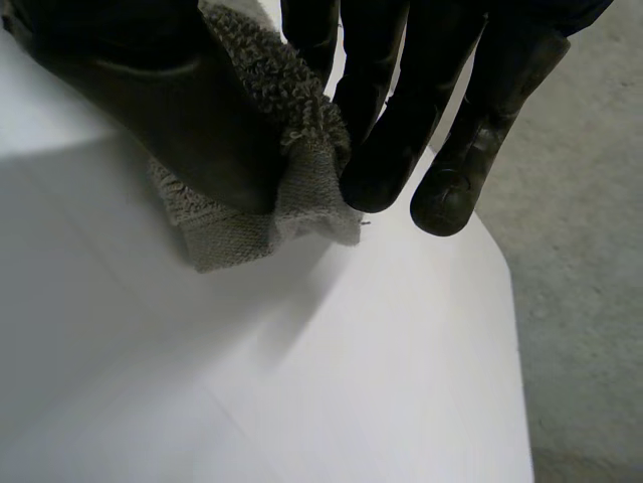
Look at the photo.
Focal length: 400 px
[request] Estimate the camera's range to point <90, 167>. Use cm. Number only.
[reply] 13.1
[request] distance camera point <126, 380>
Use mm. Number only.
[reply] 110
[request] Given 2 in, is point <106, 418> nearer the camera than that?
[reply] no
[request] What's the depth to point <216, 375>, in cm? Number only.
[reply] 13.2
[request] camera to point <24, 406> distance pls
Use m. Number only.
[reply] 0.092
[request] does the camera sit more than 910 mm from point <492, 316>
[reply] no
